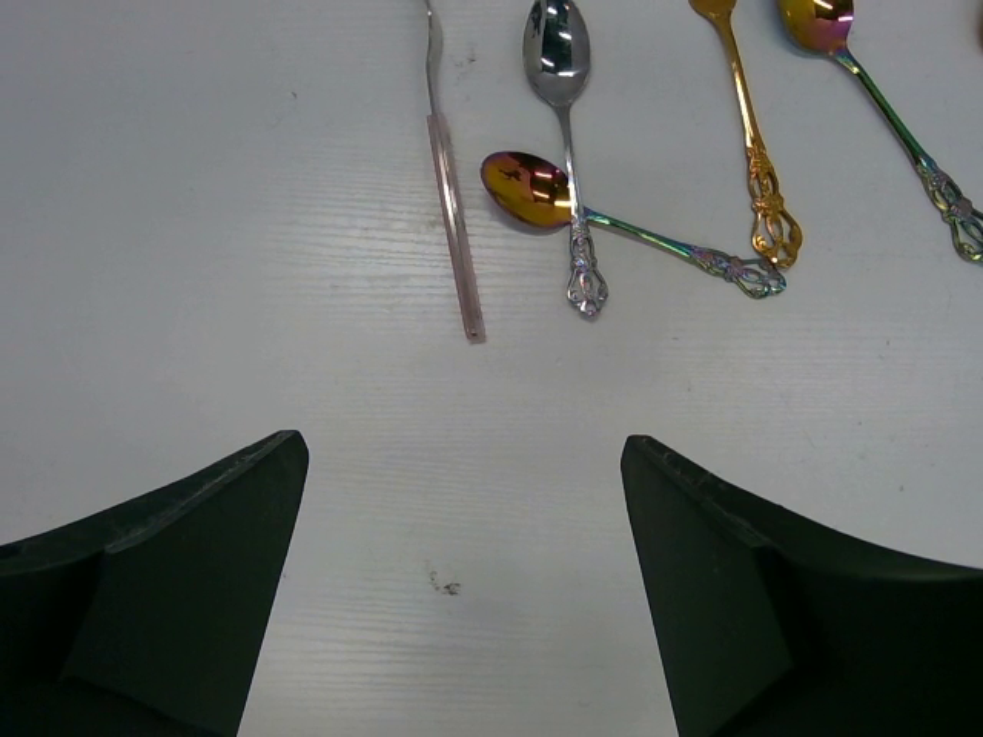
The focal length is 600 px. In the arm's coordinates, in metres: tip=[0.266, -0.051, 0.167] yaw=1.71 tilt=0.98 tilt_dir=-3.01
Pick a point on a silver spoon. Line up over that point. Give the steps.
Silver spoon: at (555, 42)
Where the gripper would land: (470, 441)
Offset right in the picture ≈ 0.040 m
Offset up in the picture ≈ 0.197 m
Picture right, in the arm's axes = (cos(yaw), sin(yaw)) = (cos(1.71), sin(1.71)) = (-0.139, 0.990)
Picture up, in the arm's axes = (-sin(yaw), cos(yaw)) = (-0.990, -0.139)
Move = offset right × picture right + offset up × picture up = 0.040 × (-0.139, 0.990) + 0.197 × (-0.990, -0.139) = (-0.201, 0.012) m
Goal = tip + move = (0.266, -0.051) + (-0.201, 0.012) = (0.065, -0.039) m
Distance to move = √((-0.201)² + 0.012²) = 0.201 m
Lined up before the move (within 0.02 m)? 0.201 ≥ 0.02, so no
